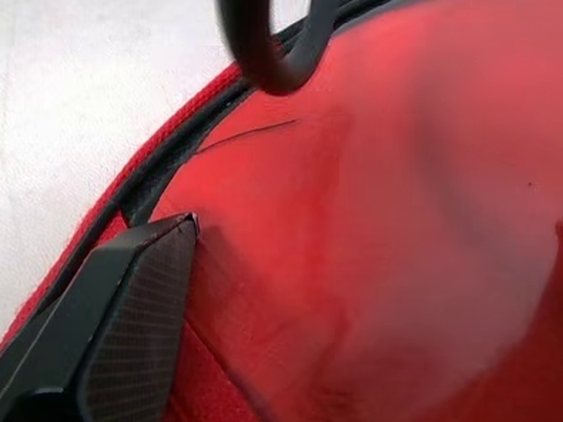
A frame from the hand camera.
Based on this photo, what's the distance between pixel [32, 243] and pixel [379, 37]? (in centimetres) 8.3
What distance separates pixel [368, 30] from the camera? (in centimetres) 11.7
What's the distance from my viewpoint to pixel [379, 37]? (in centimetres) 11.7
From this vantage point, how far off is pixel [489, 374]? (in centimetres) 8.9
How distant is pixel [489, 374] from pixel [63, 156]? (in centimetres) 9.8
